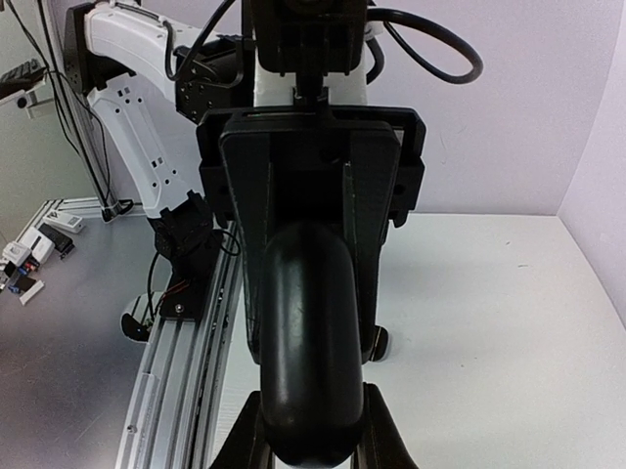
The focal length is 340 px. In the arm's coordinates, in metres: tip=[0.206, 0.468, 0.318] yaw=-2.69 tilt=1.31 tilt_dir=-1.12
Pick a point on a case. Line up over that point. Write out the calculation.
Case: at (304, 323)
Going straight down, the gripper lands at: (304, 406)
Gap right in the image ≈ 0.001 m
Gap up in the image ≈ 0.007 m
Image right, in the arm's axes = (cos(yaw), sin(yaw)) = (cos(-2.69), sin(-2.69)) = (-0.900, -0.436)
Image up, in the arm's axes = (-sin(yaw), cos(yaw)) = (0.436, -0.900)
Move = gap right * image right + gap up * image up = 0.001 * (-0.900, -0.436) + 0.007 * (0.436, -0.900) = (0.002, -0.007) m
Goal = tip + move = (0.206, 0.468) + (0.002, -0.007) = (0.208, 0.461) m
Distance to move = sqrt(0.002^2 + (-0.007)^2) = 0.007 m
Lined up to begin with (within 0.02 m)? 0.007 < 0.02, so yes
